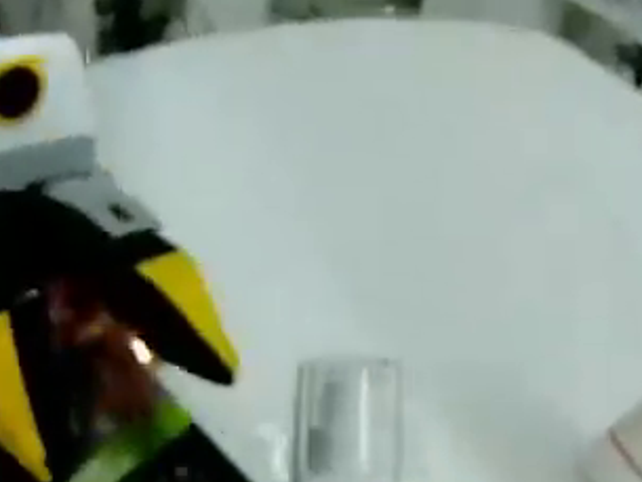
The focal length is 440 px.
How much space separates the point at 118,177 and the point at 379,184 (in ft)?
0.70

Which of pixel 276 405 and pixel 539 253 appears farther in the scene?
pixel 539 253

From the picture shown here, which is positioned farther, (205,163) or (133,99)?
(133,99)

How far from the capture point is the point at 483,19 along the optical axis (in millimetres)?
2353

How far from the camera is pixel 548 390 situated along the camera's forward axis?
0.24 m

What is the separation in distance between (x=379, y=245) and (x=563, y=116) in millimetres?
408

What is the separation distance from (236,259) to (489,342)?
0.563 ft

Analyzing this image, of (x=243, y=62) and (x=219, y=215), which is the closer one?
(x=219, y=215)

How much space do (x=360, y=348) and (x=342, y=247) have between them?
81 millimetres

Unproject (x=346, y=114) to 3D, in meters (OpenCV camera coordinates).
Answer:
(0.024, -0.129, 0.443)

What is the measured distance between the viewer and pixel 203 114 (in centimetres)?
42.2

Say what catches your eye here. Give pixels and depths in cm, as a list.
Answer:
- white desk [483,186]: 38.4 cm

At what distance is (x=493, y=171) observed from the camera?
15.87 inches

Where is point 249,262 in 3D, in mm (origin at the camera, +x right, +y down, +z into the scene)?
(-47, 13, 292)

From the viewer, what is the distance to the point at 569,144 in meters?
0.48

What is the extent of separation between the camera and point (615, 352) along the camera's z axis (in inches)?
10.62

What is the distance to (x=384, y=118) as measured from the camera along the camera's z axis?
444mm

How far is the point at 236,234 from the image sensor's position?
0.31 m
